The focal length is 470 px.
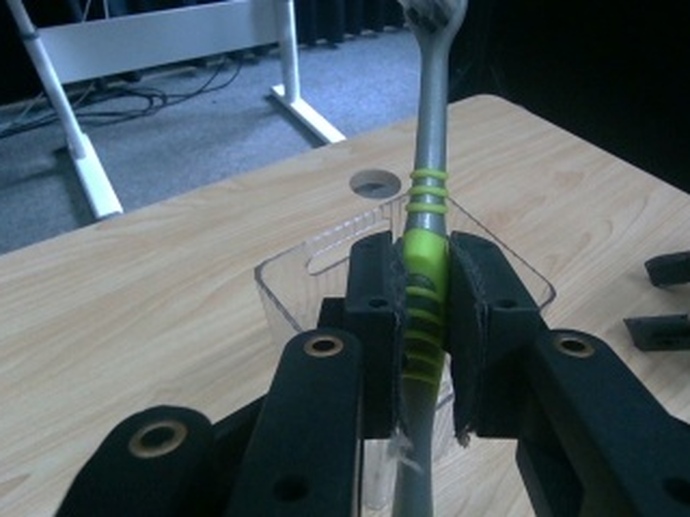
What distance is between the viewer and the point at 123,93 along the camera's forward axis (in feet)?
6.226

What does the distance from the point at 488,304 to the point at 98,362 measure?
302mm

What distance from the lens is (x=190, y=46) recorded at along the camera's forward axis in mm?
1526

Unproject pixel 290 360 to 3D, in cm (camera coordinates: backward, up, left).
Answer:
(-7.1, -1.5, 0.8)

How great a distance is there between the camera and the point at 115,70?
1.478m

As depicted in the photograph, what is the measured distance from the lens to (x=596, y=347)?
0.070 metres

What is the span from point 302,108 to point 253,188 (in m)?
1.361

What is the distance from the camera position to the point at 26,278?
0.365m

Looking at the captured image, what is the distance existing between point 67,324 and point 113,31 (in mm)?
1366

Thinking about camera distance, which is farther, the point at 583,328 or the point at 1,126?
the point at 1,126

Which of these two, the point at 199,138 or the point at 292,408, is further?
the point at 199,138

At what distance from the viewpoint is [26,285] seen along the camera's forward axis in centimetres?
36.1

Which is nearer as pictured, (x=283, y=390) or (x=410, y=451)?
(x=283, y=390)

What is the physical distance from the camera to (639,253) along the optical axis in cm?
38.1

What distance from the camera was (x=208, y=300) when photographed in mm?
348

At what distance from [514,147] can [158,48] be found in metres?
1.351

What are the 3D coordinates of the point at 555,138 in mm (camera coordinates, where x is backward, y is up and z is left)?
(-516, 136, -240)
